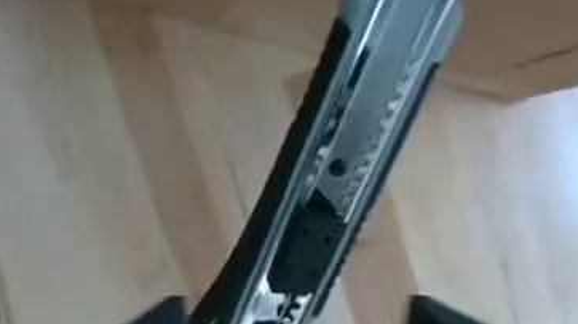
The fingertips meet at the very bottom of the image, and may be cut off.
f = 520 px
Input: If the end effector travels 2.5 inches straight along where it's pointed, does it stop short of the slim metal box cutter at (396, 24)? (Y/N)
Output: N.
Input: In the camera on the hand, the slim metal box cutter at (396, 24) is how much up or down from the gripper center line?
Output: Up by 2.3 inches.
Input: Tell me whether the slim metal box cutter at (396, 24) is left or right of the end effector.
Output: Right.
